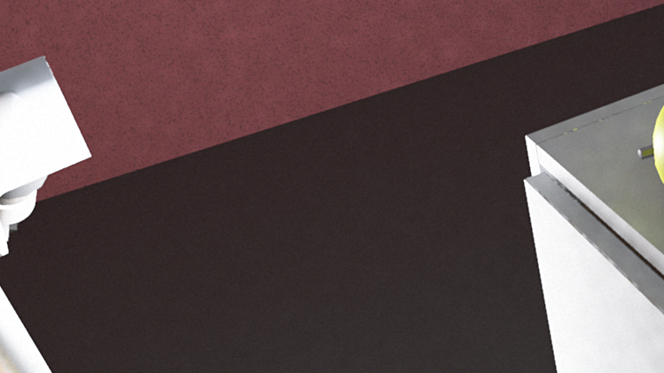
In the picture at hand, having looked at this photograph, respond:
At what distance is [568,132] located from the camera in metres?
0.45

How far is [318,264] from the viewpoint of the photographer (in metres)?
2.87

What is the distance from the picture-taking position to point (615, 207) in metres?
0.38

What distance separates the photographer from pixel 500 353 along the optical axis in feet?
7.52

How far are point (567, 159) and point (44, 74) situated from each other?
0.56m

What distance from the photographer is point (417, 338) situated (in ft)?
7.99

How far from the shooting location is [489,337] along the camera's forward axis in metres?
2.36

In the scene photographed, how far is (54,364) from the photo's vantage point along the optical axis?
2789 millimetres

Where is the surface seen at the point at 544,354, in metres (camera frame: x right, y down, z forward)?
(0.567, 0.449, 2.246)

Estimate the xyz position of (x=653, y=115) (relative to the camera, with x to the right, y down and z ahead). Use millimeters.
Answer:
(168, -37, 438)

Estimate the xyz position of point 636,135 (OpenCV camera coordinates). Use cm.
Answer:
(15.4, -2.6, 42.6)

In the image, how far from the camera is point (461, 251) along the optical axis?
2726mm

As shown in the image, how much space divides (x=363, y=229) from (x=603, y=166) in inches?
101.38

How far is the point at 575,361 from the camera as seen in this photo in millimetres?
471
